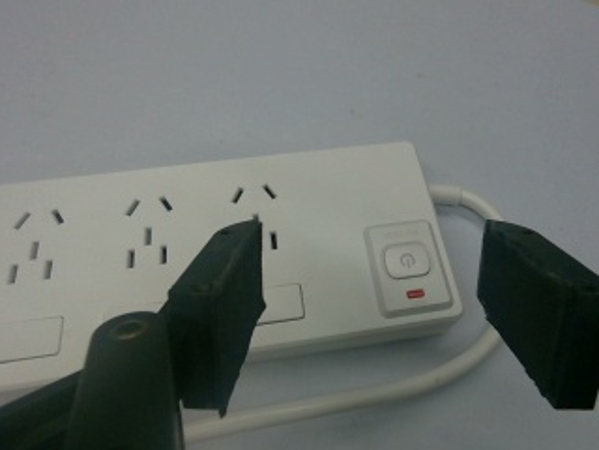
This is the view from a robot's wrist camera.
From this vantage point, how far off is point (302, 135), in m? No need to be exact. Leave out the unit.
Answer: 0.22
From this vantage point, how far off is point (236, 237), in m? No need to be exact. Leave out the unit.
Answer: 0.09
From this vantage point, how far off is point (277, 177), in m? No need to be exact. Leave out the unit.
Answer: 0.18
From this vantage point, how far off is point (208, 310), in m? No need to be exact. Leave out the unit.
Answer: 0.07
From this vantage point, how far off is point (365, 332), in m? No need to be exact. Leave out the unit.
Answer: 0.15
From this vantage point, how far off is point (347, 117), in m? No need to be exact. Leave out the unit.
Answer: 0.23
